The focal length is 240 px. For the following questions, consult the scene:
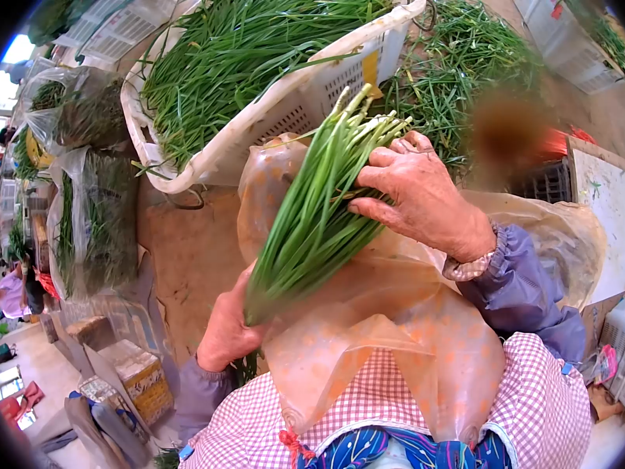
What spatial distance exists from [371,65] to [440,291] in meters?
0.498

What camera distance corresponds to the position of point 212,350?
25.3 centimetres

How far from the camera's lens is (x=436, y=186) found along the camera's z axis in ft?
0.613

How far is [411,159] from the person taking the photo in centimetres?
19.3

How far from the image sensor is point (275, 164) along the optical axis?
0.898ft

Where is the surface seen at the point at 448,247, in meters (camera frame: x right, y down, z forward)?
(0.123, 0.011, 0.191)

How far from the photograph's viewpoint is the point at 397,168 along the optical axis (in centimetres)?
19.4

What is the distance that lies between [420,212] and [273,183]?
0.167 meters

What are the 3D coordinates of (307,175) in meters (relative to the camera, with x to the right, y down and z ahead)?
(-0.005, -0.059, 0.239)

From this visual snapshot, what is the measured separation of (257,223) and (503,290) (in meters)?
0.288

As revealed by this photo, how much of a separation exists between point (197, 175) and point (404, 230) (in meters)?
0.345

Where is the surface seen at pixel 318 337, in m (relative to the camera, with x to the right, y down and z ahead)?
(0.005, 0.098, 0.213)

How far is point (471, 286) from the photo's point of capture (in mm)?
201

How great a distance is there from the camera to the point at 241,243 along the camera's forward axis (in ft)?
1.077

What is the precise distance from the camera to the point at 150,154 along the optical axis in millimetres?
405

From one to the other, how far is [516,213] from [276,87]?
0.464m

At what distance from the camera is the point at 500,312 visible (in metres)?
0.184
